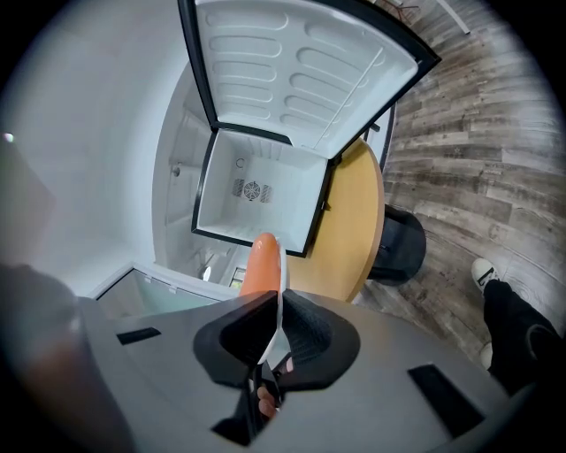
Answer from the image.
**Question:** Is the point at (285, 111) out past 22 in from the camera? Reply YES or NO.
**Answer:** NO

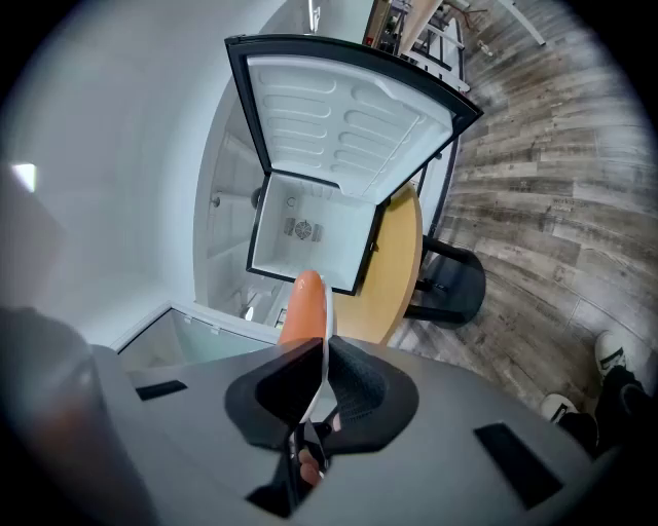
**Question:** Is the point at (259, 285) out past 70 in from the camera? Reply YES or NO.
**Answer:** YES

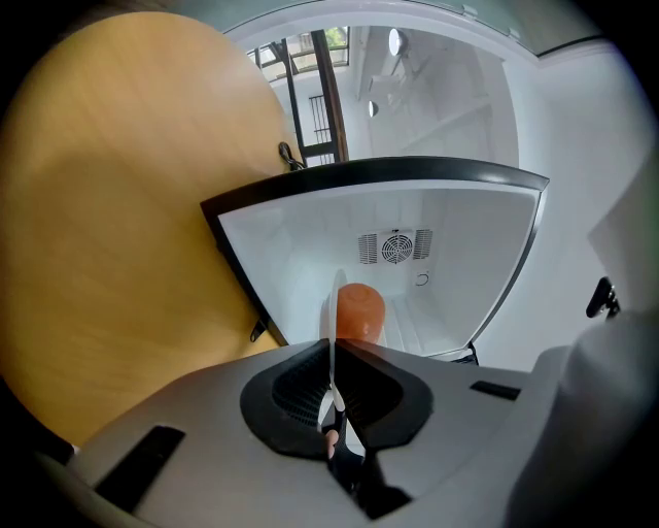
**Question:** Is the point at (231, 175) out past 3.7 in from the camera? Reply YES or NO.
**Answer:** YES

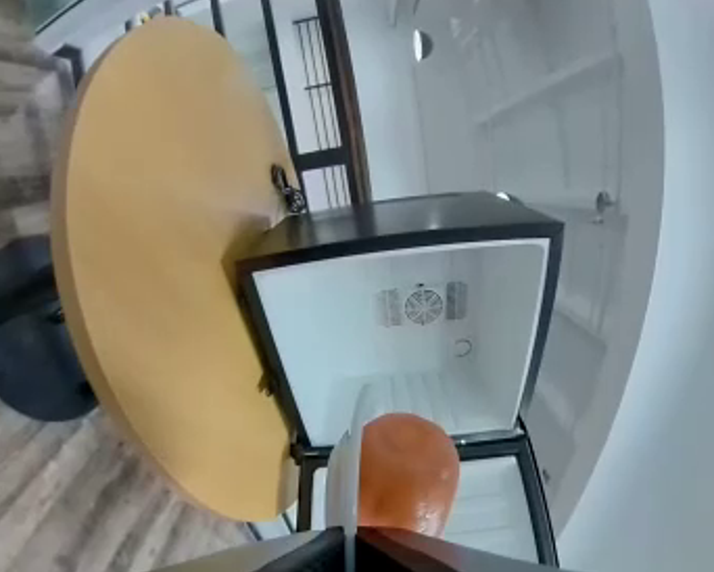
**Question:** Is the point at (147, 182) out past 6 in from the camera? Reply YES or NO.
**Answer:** YES

